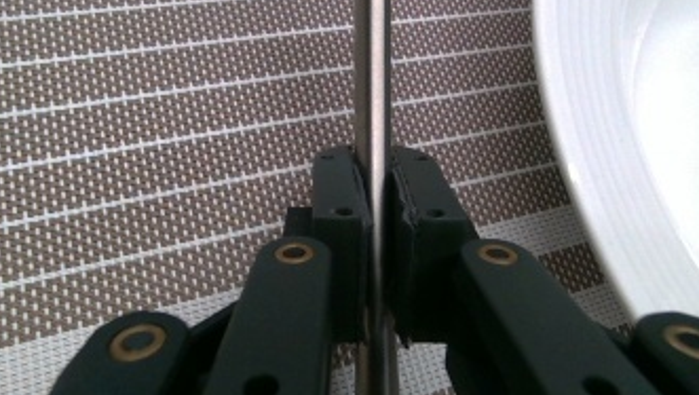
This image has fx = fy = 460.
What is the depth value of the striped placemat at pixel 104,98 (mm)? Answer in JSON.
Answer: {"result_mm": 107}
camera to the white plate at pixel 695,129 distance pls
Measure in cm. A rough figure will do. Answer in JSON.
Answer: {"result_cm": 14}
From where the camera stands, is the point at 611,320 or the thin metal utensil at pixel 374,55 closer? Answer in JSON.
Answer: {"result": "thin metal utensil at pixel 374,55"}
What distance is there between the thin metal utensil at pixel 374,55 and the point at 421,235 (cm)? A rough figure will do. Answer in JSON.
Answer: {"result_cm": 4}
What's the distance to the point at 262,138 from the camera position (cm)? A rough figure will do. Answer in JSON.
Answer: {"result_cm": 11}
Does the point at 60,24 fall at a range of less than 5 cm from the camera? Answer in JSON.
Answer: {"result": false}
